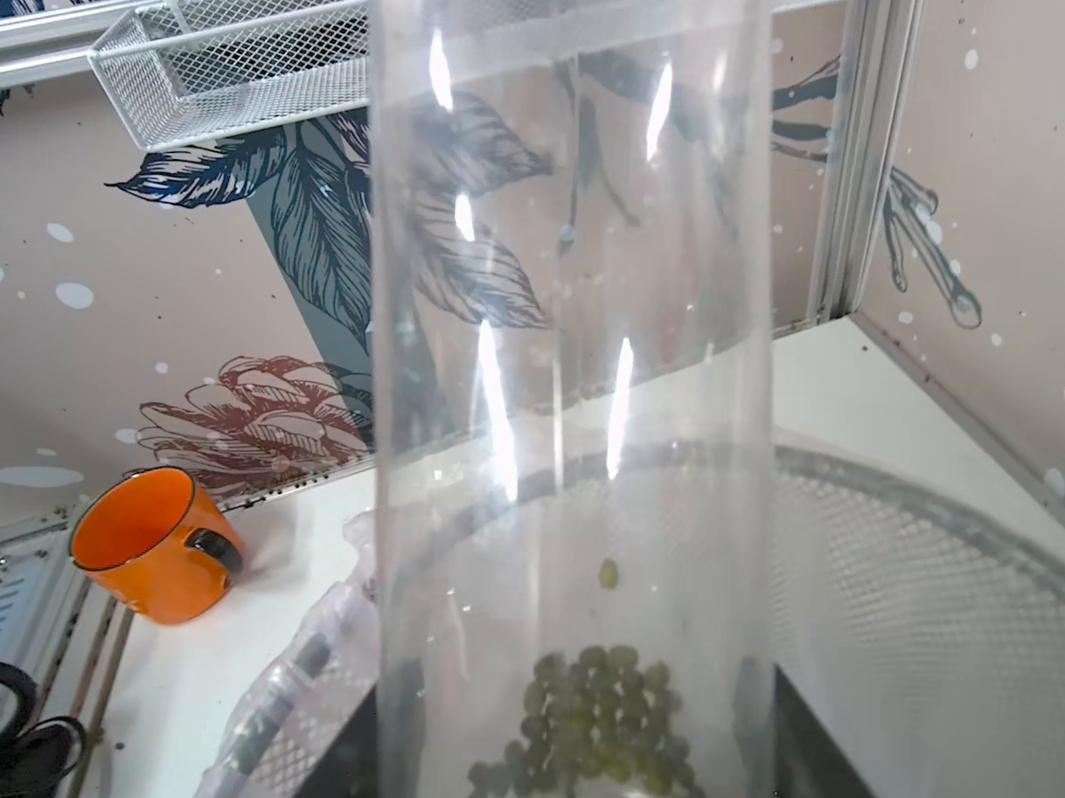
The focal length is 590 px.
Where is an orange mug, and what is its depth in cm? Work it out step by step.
Position in the image: (156, 544)
Edge pixels: (104, 492), (215, 602)
Size in pixels = √((215 − 104)² + (602 − 492)²) = 156 px
True size ≈ 11.8 cm
Depth = focal length × true size ÷ size in pixels = 590 × 11.8 ÷ 156 = 44.6 cm
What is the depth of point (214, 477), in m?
0.602
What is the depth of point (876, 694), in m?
0.203
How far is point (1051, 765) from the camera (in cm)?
15.6
